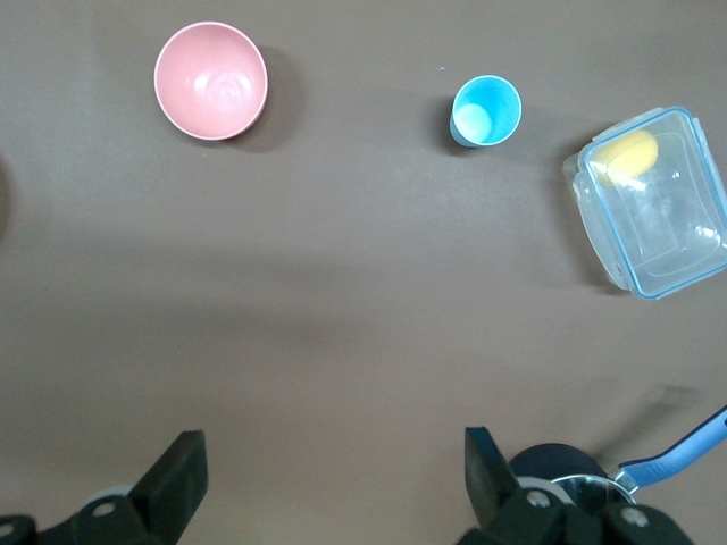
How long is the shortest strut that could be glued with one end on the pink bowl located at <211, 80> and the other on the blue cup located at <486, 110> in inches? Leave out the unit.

8.8

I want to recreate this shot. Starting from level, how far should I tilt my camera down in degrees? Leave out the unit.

83

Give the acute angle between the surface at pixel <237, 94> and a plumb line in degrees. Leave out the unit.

85

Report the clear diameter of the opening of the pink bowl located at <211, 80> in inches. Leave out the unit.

4.9

